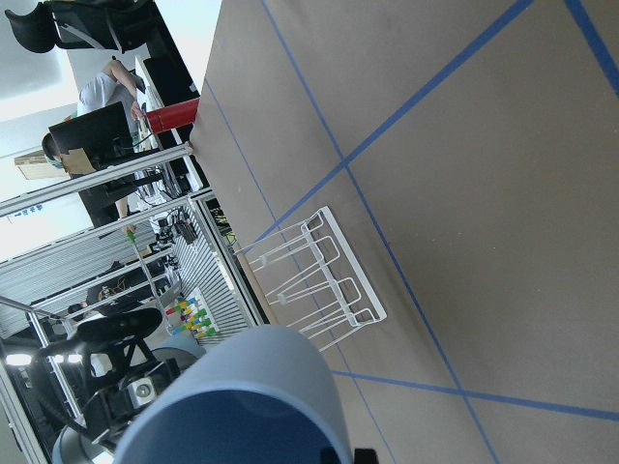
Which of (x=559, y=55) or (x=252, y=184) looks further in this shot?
(x=252, y=184)

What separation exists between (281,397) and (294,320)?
113.8cm

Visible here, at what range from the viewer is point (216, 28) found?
915 mm

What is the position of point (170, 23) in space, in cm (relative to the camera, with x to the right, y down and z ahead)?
(-40.9, -60.9, 131.2)

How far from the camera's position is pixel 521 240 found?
469 millimetres

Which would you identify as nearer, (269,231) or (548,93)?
(548,93)

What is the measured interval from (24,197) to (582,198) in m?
1.333

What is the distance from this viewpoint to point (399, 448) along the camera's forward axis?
0.981m

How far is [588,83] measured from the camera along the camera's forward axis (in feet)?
1.153

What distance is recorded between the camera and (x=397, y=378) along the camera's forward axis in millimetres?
856

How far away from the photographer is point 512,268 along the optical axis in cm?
49.7

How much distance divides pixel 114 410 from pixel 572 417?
1.605ft

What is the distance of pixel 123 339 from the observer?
42.4 cm

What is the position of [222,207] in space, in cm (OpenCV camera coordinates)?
(-27.9, -7.4, 143.3)

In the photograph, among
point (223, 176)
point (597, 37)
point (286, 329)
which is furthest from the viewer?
point (223, 176)

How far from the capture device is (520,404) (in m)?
0.577

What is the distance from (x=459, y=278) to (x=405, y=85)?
0.832ft

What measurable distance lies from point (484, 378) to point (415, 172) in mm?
304

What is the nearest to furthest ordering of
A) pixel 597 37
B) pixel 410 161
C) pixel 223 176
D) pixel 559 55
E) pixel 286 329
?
pixel 286 329 < pixel 597 37 < pixel 559 55 < pixel 410 161 < pixel 223 176

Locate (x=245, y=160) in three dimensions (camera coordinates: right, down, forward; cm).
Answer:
(-15.7, -16.9, 108.7)

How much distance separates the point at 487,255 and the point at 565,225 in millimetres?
111

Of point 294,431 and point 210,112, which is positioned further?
point 210,112

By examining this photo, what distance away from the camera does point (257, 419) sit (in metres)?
0.218
